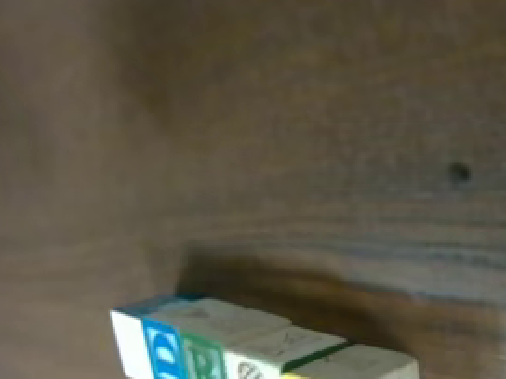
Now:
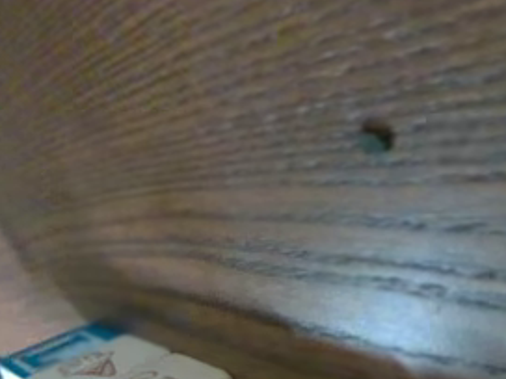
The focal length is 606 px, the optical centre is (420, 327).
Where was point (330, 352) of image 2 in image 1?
[404, 307]
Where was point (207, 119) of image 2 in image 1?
[343, 158]
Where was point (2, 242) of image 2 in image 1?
[117, 241]
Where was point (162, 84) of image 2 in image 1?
[314, 135]
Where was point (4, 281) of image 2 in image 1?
[105, 274]
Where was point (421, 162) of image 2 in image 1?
[486, 188]
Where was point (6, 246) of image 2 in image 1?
[120, 244]
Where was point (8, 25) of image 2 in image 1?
[192, 87]
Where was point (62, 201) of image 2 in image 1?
[197, 209]
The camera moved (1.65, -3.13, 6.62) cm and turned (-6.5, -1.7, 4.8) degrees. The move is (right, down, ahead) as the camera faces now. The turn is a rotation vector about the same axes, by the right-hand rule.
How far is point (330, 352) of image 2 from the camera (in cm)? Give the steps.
Same point in image 1: (404, 307)
Lens distortion: small
With the camera's turn undone = (404, 307) rotated by (6.5, 1.7, -4.8) degrees = (417, 238)
Disparity in y = 238 − 352 = -114 px
Pixels from centre = 238 − 327 = -89 px
Depth = (focal length × move down − pixels from centre × move ahead) ÷ disparity = (606 × (-3.13) − (-89) × 6.62) ÷ (-114) = (-1896.78 − (-589.18)) ÷ (-114) = -1307.6 ÷ (-114) = 11.5 cm
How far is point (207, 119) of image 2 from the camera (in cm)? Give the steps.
Same point in image 1: (343, 158)
Lens distortion: small
With the camera's turn undone = (343, 158) rotated by (6.5, 1.7, -4.8) degrees = (341, 89)
Disparity in x = 341 − 207 = 134 px
Pixels from centre = 341 − 420 = -79 px
Depth = (focal length × move right − pixels from centre × move ahead) ÷ disparity = (606 × 1.65 − (-79) × 6.62) ÷ 134 = (999.9 − (-522.98)) ÷ 134 = 1522.88 ÷ 134 = 11.4 cm
